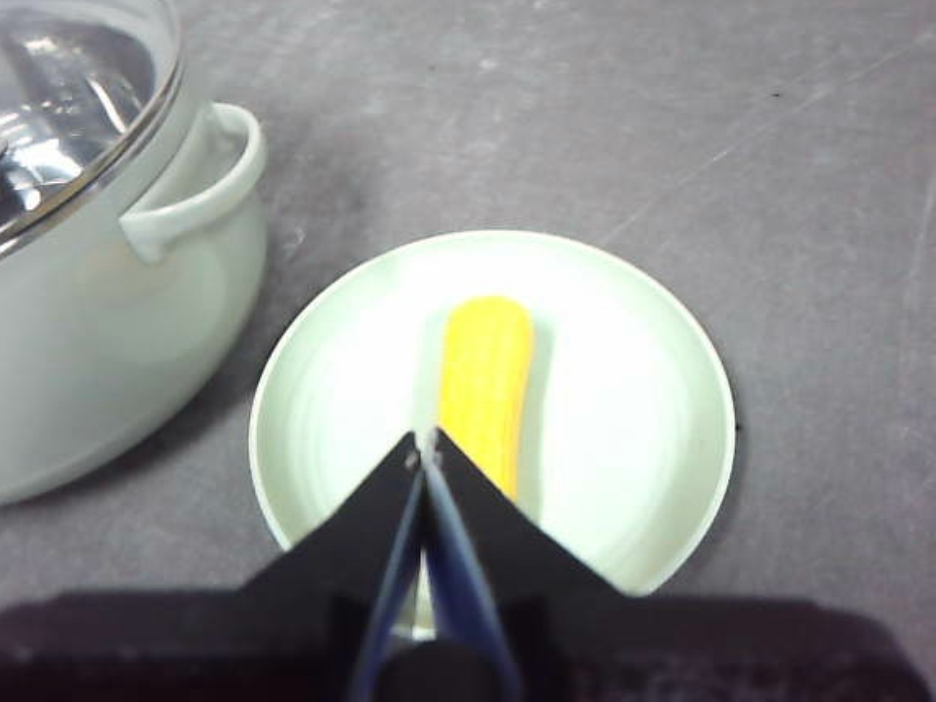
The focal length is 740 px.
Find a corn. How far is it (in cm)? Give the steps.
Location: (486, 382)
Edge pixels: (440, 389), (524, 400)
Size in pixels = sqrt((524 - 440)^2 + (400 - 389)^2) = 85 px
True size ≈ 3.5 cm
Depth = focal length * true size / size in pixels = 740 * 3.5 / 85 = 30.5 cm
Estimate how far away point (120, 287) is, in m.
0.27
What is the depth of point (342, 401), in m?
0.34
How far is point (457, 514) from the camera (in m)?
0.10
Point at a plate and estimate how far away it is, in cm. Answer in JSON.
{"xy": [625, 408], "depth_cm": 32.3}
